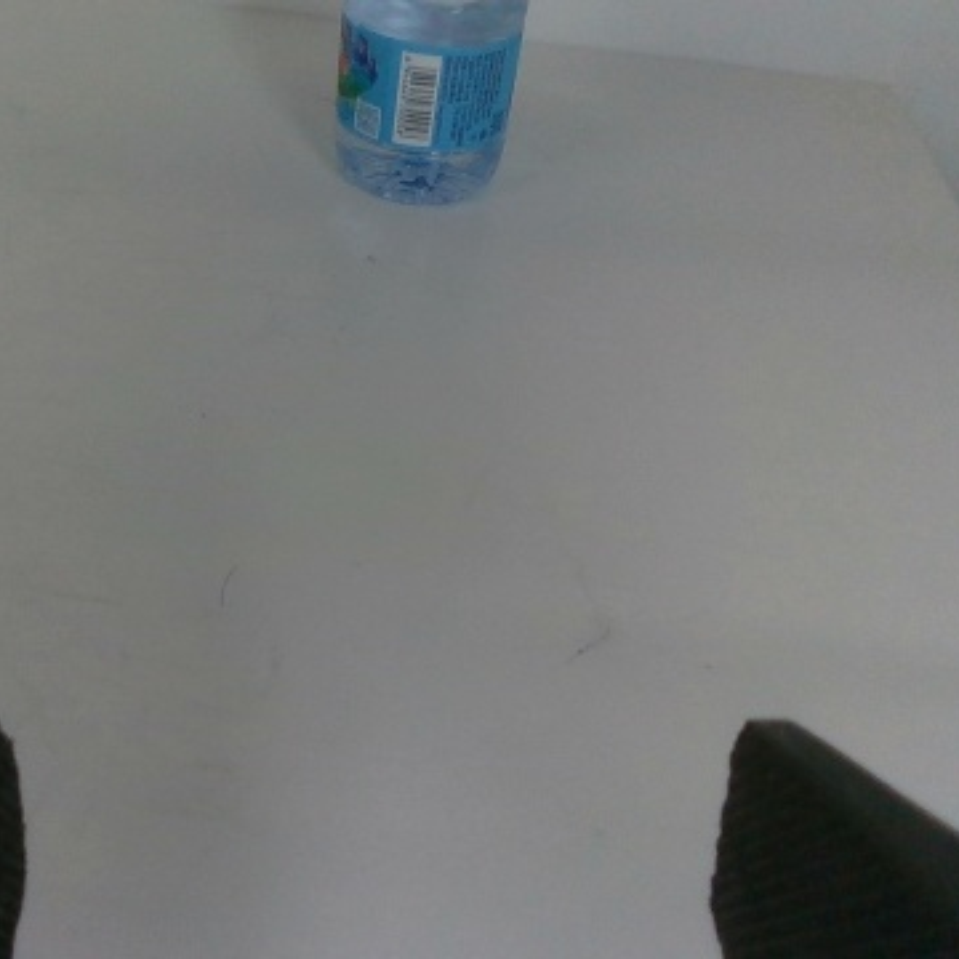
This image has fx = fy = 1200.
Is my end effector aligned on the bottle at 430,57 inside 3 centimeters? (yes/no) No.
What forward advance puts the fingertips level with the bottle at 430,57? The bottle at 430,57 lies ahead of the gripper tips, along the gripper axis, by 36 centimeters.
